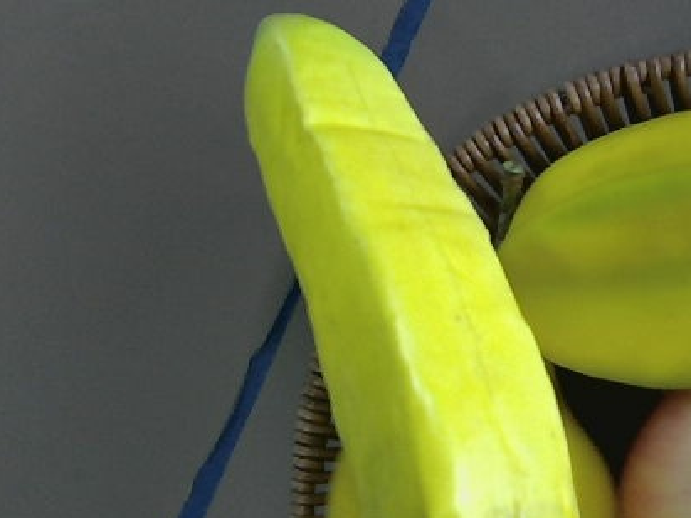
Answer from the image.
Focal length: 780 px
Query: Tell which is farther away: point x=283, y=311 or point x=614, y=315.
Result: point x=283, y=311
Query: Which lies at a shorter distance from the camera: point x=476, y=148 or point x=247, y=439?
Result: point x=476, y=148
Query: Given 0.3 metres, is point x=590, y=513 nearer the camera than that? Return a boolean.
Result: true
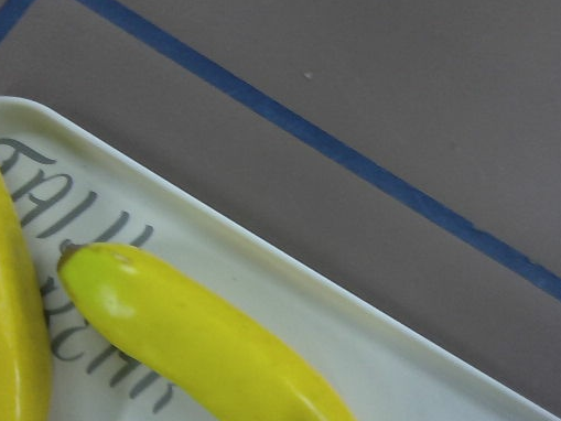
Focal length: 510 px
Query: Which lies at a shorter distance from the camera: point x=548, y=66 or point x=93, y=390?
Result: point x=93, y=390
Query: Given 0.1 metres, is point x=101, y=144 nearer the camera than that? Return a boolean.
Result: false
